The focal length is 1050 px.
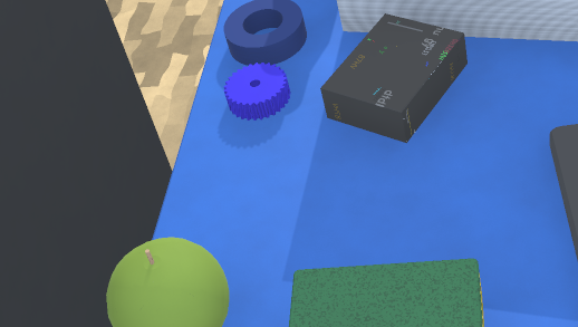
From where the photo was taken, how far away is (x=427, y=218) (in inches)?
26.01

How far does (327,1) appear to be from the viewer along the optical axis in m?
0.843

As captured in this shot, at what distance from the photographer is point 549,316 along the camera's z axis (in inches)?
23.31

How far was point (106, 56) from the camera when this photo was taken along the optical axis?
150.6 centimetres

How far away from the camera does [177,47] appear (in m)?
2.081

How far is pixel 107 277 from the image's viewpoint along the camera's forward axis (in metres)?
1.485

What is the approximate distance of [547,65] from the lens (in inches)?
29.04

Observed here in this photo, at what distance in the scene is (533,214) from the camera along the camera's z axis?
25.41 inches

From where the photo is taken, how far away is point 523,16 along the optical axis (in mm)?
747

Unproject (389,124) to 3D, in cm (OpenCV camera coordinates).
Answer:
(6.8, -2.6, 70.6)

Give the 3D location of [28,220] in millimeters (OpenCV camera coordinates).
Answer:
(-314, 68, 1264)

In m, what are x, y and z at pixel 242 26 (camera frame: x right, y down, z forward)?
(-0.036, -0.107, 0.810)
